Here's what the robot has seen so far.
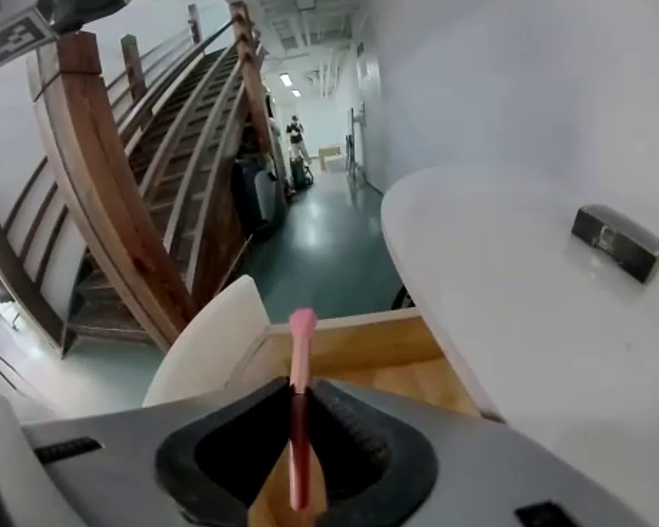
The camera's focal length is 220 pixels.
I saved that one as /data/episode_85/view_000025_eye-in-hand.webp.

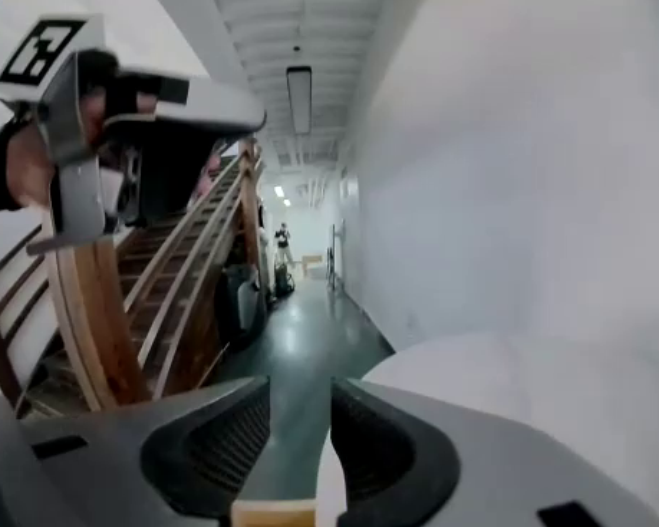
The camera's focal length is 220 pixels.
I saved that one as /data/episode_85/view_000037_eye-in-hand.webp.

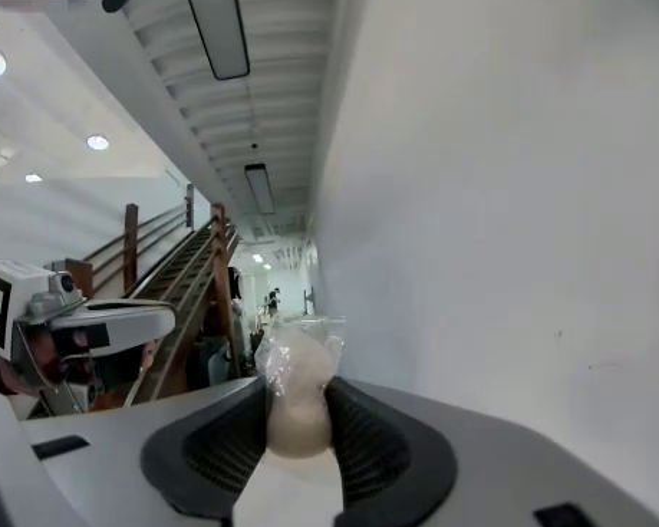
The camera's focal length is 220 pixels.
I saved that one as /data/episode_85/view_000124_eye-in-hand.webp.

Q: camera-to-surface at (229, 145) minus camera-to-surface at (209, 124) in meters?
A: 0.35 meters more distance.
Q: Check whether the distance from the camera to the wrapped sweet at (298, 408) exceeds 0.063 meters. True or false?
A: True.
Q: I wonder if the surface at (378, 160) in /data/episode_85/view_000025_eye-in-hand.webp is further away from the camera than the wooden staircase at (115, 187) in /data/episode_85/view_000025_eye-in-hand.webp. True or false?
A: True.
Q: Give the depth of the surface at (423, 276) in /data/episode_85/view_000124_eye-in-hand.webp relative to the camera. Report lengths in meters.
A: I'd estimate 0.60 meters.
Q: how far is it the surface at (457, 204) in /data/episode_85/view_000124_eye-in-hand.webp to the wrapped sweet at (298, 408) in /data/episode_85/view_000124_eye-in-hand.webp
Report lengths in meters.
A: Looks like 0.49 meters.
